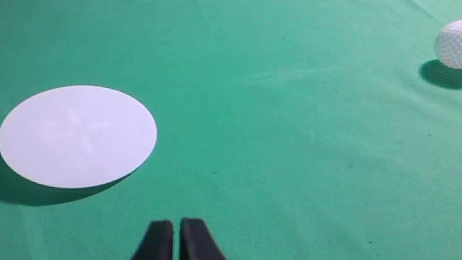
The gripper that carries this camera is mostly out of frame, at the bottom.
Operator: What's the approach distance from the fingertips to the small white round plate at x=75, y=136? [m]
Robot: 0.214 m
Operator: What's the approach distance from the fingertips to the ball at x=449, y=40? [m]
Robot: 0.259 m
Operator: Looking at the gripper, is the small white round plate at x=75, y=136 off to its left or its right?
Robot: left
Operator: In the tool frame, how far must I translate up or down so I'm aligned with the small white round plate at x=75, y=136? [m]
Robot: 0.049 m down
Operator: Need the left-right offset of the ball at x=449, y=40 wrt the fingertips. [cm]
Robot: 21.4 cm to the right
